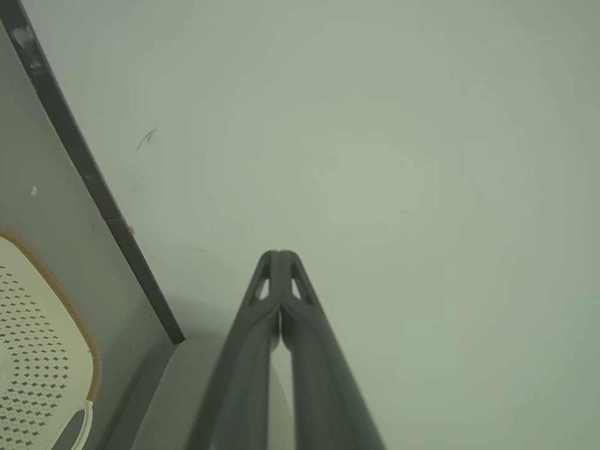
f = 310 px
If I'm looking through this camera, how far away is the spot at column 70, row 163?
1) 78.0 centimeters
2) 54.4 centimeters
2) 54.4 centimeters

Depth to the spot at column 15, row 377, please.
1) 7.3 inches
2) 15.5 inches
2) 15.5 inches

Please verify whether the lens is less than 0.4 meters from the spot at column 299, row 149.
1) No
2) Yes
1) No

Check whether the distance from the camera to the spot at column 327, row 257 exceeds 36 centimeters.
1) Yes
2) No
1) Yes

